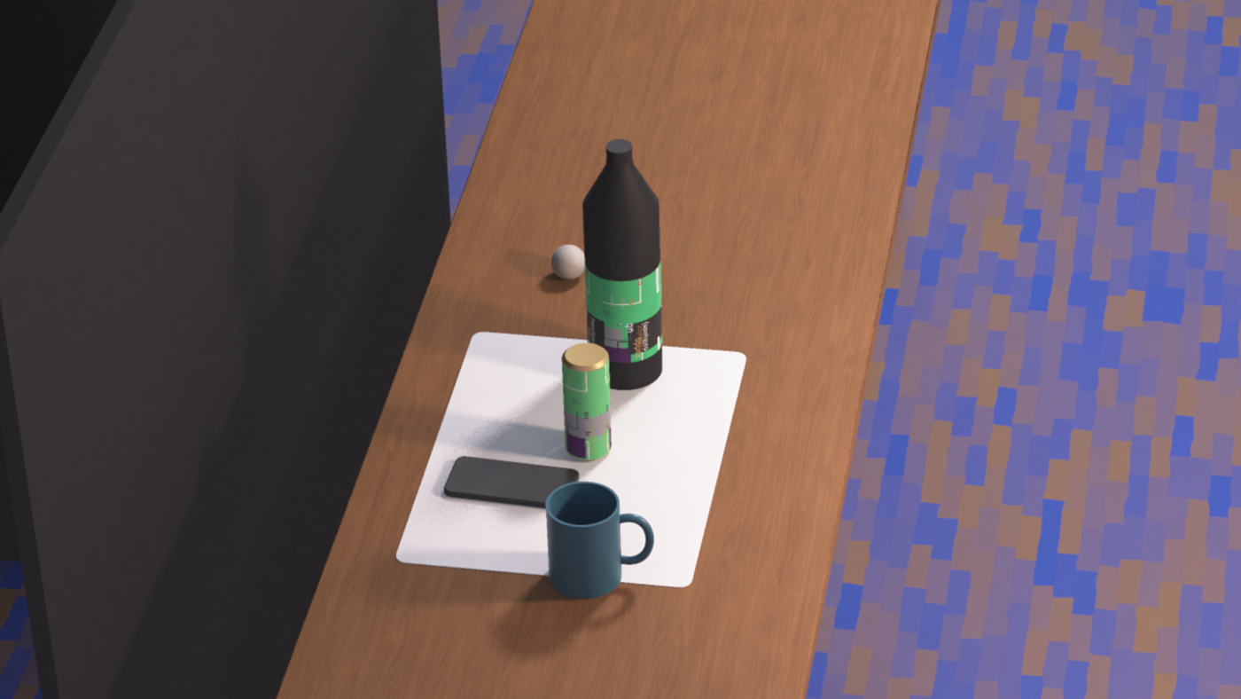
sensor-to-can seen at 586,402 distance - 4.18 m
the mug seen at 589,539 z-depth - 3.99 m
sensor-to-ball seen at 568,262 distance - 4.51 m
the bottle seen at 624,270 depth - 4.25 m
